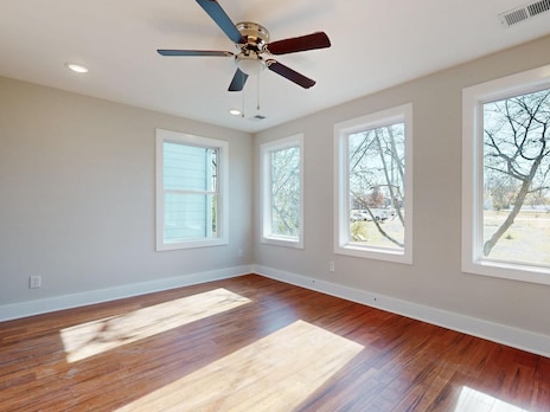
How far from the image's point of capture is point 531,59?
2.13 metres

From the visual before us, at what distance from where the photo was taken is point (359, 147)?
369 centimetres

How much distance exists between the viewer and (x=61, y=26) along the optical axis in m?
2.51

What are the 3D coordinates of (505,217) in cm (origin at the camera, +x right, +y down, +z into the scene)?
(213, 10, 237)

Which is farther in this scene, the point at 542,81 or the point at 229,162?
the point at 229,162

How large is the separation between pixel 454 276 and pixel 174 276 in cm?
379

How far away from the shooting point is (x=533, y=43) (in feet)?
6.95

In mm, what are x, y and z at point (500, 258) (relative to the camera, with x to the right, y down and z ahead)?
(2095, 489, 2381)

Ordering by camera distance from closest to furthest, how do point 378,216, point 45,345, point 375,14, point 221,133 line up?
point 375,14
point 45,345
point 378,216
point 221,133

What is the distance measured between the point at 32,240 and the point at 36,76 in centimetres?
179

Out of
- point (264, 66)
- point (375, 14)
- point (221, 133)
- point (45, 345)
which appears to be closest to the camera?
point (375, 14)

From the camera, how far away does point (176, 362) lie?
7.84ft

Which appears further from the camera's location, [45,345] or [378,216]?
[378,216]

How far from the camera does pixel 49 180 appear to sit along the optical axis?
3.74 metres

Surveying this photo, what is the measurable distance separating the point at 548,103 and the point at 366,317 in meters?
2.62

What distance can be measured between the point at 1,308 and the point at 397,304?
4.27m

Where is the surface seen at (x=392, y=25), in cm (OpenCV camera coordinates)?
(92, -139, 211)

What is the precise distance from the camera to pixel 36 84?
3.68m

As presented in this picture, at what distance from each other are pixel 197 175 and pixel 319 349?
136 inches

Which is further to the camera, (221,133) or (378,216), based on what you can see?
(221,133)

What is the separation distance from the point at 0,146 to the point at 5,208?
0.67 metres

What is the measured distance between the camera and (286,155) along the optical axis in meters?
4.90

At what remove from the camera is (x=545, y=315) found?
6.68 feet
